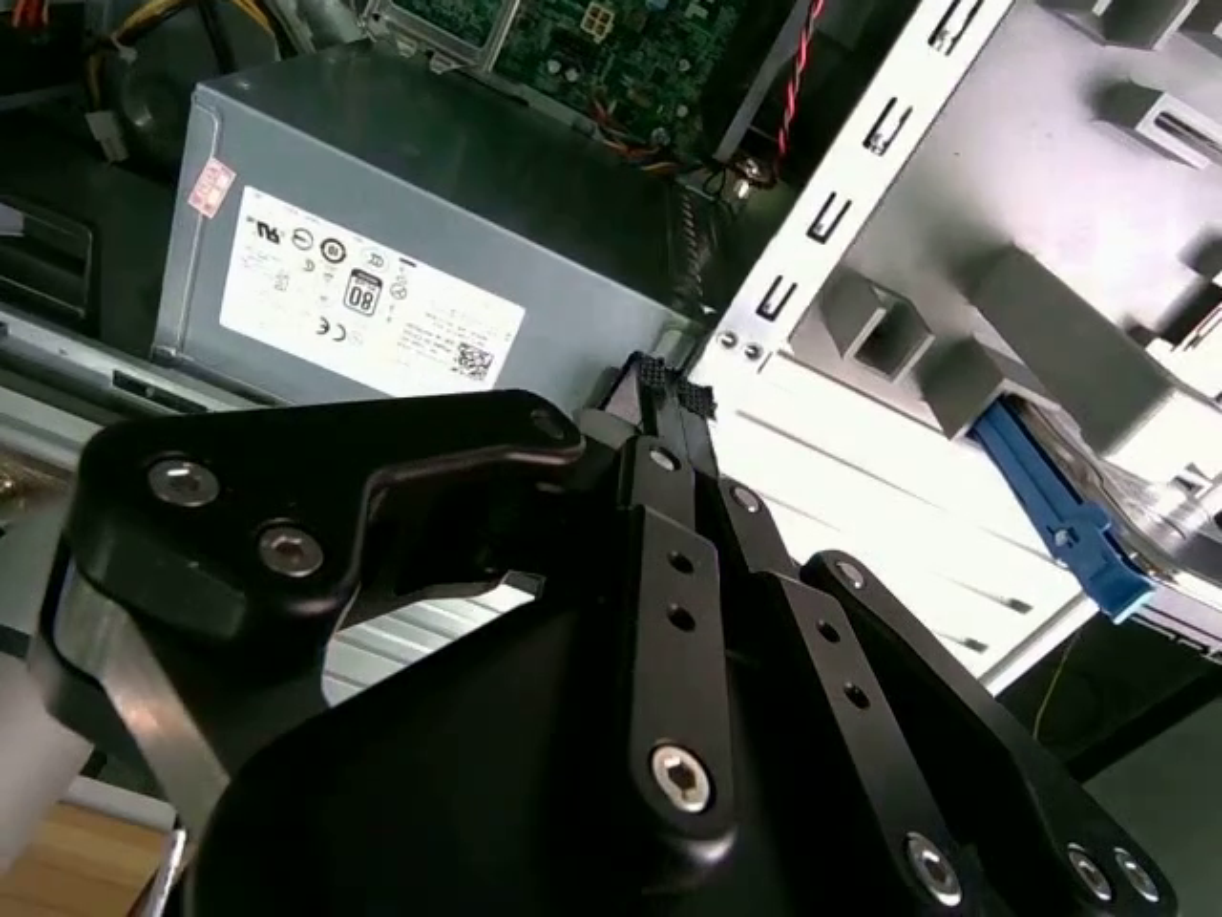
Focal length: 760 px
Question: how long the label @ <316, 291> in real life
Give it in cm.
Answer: 7.7 centimeters.

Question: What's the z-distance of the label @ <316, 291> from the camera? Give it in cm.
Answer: 20.4 centimeters.

